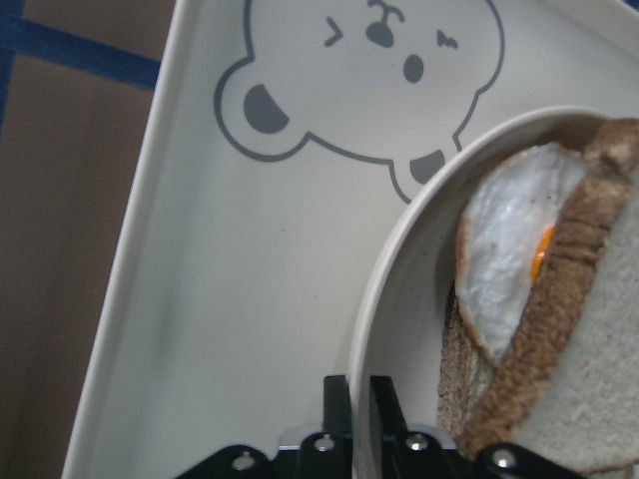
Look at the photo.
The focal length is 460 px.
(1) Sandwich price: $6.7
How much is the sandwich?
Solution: $6.7
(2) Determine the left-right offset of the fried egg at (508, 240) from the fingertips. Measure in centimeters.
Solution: right by 4.9
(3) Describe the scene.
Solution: A pale tray with a grey cartoon bear face printed on it sits on a brown surface marked with blue strips. On the tray is a white bowl holding bread with a fried egg tucked inside. Dark gripper fingers at the bottom of the view are on either side of the bowl's rim.
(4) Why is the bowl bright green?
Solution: It isn't green; it's white.
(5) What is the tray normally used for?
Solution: Carrying or serving food
